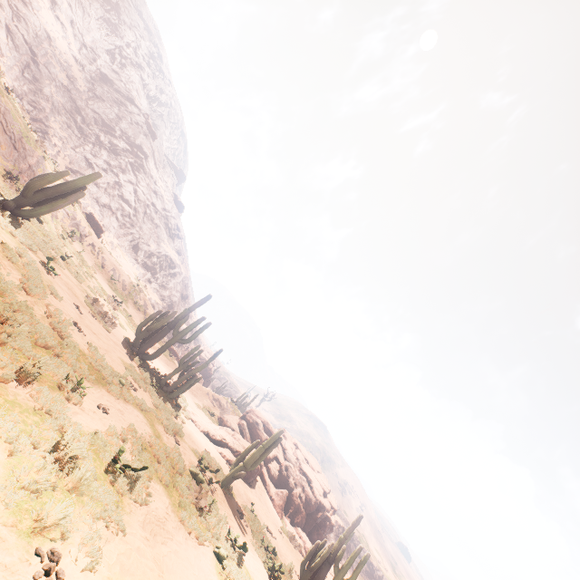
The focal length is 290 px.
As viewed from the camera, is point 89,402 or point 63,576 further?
point 89,402

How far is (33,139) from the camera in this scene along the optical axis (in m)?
19.8

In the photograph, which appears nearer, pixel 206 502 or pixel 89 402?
pixel 89 402

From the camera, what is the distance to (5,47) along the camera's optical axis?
29547 mm

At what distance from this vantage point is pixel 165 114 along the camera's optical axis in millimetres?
70500

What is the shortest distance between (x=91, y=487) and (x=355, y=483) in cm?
9166

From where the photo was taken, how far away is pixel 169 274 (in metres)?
48.2

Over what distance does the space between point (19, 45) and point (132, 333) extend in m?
36.1

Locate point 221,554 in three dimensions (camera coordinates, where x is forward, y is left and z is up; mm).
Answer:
(7648, 1805, -6967)

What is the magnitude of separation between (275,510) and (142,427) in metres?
16.9

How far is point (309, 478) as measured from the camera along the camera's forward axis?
24.4m

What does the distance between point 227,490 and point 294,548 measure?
874 centimetres

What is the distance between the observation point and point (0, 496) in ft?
11.7

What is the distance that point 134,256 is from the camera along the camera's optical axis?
140 feet

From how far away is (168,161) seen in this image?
65500 millimetres

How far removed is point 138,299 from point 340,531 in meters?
36.6

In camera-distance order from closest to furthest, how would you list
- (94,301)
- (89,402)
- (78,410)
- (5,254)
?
(78,410), (89,402), (5,254), (94,301)

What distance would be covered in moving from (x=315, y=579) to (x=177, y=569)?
31.5 ft

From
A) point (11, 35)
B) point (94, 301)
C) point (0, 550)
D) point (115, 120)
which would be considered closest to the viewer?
point (0, 550)

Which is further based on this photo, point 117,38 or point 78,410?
point 117,38

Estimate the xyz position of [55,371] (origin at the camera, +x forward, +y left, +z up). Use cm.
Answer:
(683, 552, -191)

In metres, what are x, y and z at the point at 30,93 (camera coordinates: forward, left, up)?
(31.56, 28.26, 21.35)

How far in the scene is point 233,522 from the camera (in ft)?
35.9
